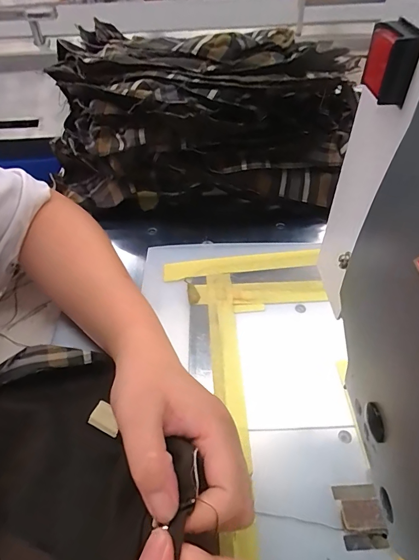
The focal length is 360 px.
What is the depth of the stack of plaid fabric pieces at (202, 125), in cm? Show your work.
Edge pixels: (47, 71), (355, 71)
Physical size ~ 36.3 cm
Size in pixels = 355 - 47 = 308 px
Distance = focal length * physical size / size in pixels = 360 * 36.3 / 308 = 42.4 cm
